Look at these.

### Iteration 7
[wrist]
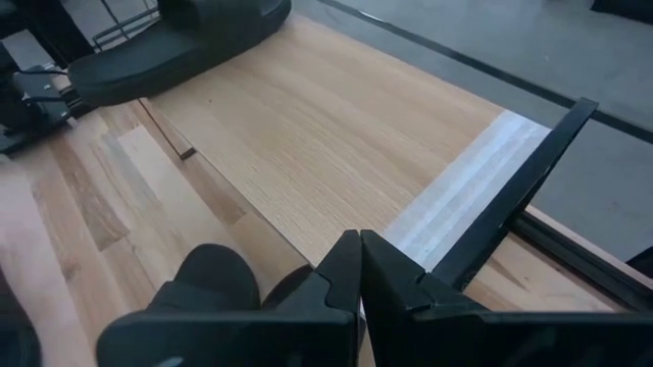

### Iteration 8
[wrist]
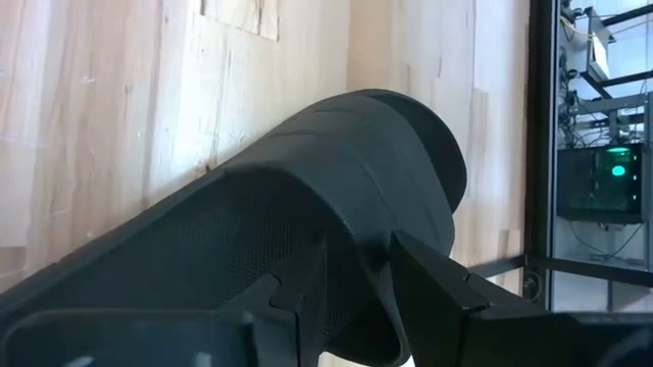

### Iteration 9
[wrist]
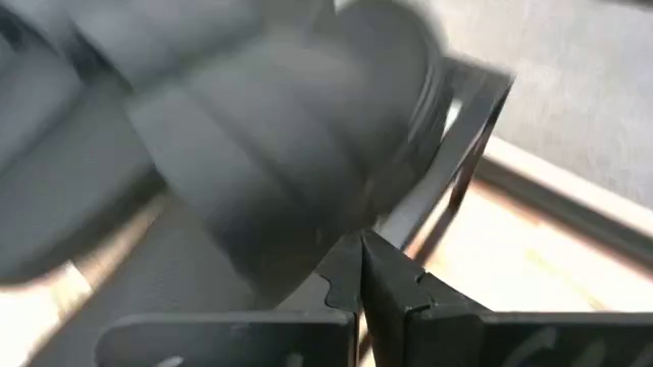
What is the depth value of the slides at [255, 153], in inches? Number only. 4.9
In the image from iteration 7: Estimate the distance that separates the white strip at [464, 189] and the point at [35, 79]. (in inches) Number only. 28.4
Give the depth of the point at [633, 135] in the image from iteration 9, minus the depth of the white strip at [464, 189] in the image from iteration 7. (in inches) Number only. 35.1
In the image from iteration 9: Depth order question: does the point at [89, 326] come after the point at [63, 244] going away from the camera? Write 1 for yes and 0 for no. 0
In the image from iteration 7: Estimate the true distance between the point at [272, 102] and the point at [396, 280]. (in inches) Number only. 10.1
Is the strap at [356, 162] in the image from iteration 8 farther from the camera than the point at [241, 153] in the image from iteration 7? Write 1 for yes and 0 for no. 0
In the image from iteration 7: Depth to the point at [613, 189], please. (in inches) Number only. 52.6
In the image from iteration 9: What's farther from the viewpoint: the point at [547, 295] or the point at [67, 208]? point at [547, 295]
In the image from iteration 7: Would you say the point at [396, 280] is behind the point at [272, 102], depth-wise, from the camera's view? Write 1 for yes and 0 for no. 0
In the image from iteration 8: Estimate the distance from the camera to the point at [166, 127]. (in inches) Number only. 5.3
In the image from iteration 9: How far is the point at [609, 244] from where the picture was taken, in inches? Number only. 10.2
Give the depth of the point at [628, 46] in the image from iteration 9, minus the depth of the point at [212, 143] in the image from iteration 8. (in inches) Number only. 43.1
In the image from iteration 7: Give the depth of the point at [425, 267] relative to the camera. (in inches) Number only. 7.7
